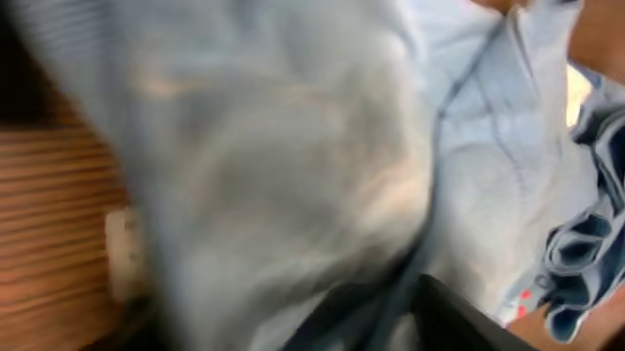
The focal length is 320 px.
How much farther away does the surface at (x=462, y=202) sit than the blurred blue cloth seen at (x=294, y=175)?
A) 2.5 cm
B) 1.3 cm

A

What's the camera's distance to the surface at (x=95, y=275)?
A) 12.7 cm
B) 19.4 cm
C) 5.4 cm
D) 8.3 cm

D

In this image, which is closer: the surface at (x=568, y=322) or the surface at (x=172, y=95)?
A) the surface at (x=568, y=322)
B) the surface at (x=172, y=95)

B

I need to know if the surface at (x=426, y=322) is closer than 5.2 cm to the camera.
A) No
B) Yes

A

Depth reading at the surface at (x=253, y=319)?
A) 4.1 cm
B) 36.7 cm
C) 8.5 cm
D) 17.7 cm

C

